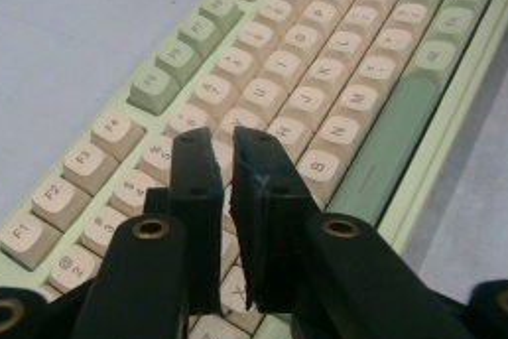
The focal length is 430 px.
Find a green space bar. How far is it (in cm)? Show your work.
Location: (375, 174)
Edge pixels: (366, 138), (408, 160)
Size in the image = √((408 − 366)² + (160 − 138)²) = 47 px
Real size ≈ 1.7 cm
Depth = focal length × real size / size in the image = 430 × 1.7 / 47 = 15.6 cm
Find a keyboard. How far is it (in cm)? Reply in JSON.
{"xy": [327, 50], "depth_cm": 19.4}
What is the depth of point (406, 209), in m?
0.157
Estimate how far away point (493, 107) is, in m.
0.196
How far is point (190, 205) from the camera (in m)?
0.082
